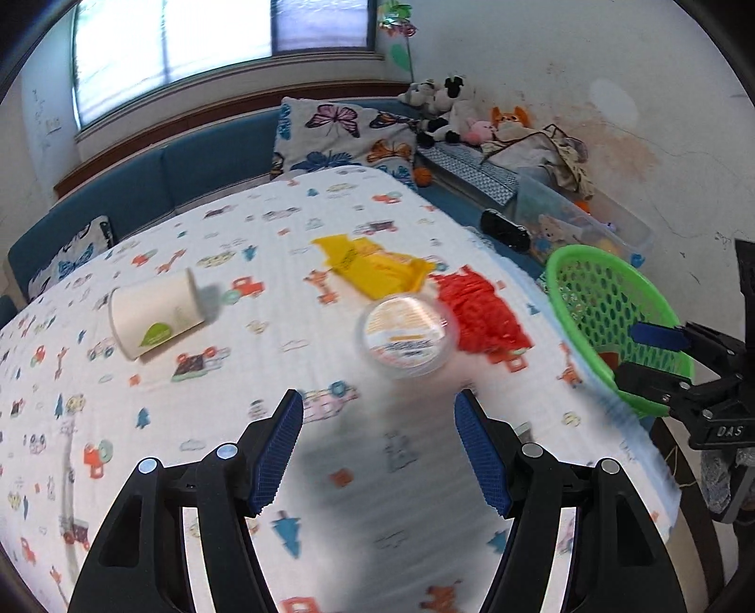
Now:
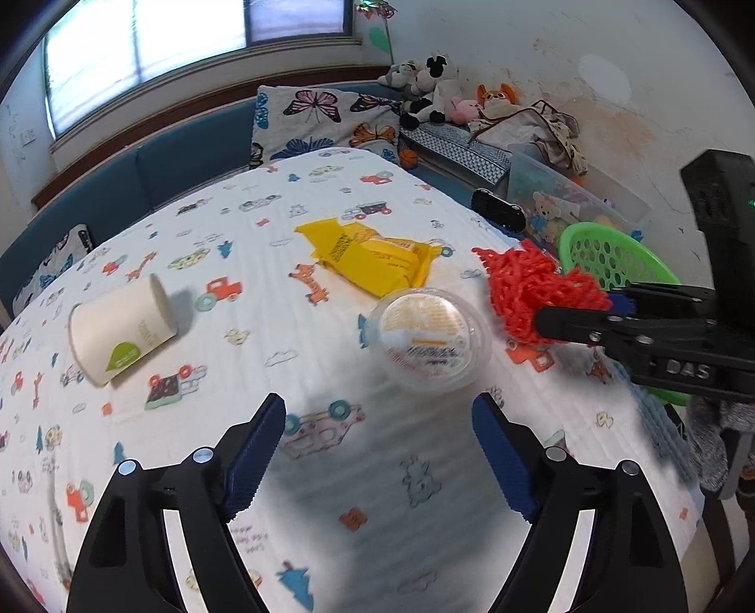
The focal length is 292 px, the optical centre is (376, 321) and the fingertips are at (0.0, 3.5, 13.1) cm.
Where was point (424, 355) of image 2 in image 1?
[402, 348]
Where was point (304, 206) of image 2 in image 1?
[320, 219]
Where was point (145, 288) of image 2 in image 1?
[182, 280]
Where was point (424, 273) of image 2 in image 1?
[419, 284]
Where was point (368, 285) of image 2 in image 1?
[370, 291]
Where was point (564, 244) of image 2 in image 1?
[550, 265]
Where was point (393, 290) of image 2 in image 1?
[386, 296]
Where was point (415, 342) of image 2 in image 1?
[394, 339]
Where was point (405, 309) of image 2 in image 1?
[385, 312]
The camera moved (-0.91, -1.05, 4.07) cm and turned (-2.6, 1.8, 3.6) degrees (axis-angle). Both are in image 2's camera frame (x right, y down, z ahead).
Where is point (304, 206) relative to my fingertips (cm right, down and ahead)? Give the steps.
Match in image 1: (320, 219)
Lens distortion: small
Corrected for the turn = (320, 219) rotated by (2.6, -1.8, -3.6) degrees = (303, 207)
Disparity in x = 303 - 304 = -1 px, too small to triangulate
Estimated depth ≈ 30.5 cm
Right of the camera ≈ -8.2 cm
Down from the camera ≈ -13.0 cm
From the fingertips = (right, down, depth) - fingertips = (-8.2, -13.0, 30.5) - (0.0, 3.5, 13.1) = (-8.2, -16.5, 17.4) cm
Is that point where the fingertips would close? no
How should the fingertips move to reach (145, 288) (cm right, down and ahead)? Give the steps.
Match in image 1: (182, 280)
Lens distortion: too large to triangulate
Estimated depth ≈ 15.8 cm
Right of the camera ≈ -16.5 cm
Down from the camera ≈ -2.3 cm
From the fingertips = (right, down, depth) - fingertips = (-16.5, -2.3, 15.8) - (0.0, 3.5, 13.1) = (-16.5, -5.8, 2.7) cm
Is that point where the fingertips would close? no
